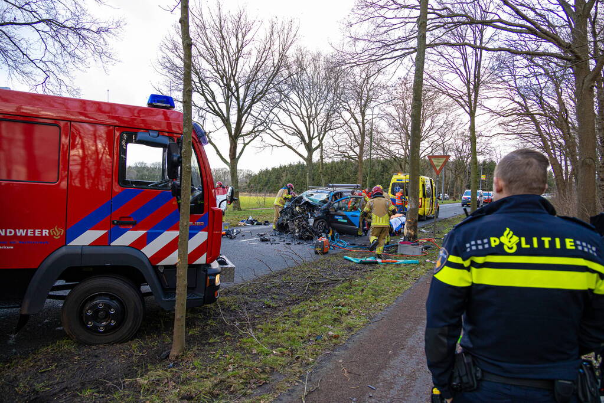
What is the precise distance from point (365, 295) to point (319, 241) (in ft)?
14.5

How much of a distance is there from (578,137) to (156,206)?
9850 millimetres

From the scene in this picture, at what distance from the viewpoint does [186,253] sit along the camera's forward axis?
3.72 metres

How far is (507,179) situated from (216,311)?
14.7 ft

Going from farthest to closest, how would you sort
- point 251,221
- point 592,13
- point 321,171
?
1. point 321,171
2. point 251,221
3. point 592,13

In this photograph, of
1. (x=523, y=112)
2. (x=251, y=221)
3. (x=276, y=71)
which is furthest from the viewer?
(x=276, y=71)

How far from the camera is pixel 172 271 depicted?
4.39 m

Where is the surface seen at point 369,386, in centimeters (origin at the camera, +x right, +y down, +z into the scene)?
(60, 165, 330)

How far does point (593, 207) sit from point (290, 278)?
736cm

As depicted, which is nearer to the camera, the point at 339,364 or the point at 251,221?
the point at 339,364

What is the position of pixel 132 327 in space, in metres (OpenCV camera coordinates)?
(-1.89, 1.41, 4.12)

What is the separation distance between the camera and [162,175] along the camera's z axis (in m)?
4.47

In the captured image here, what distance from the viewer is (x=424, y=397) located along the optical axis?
3158 millimetres

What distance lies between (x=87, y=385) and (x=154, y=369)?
562mm

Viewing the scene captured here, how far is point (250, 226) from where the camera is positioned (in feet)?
54.4

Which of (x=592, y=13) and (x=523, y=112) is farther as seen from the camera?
(x=523, y=112)

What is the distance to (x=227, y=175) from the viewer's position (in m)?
45.8

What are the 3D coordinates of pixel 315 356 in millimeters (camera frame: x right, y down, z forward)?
(140, 1606, 3822)

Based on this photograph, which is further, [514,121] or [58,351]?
[514,121]

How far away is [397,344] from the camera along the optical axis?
420 centimetres

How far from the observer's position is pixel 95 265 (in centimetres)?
407

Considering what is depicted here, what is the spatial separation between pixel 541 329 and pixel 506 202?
1.79 ft

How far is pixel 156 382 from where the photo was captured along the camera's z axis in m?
3.26
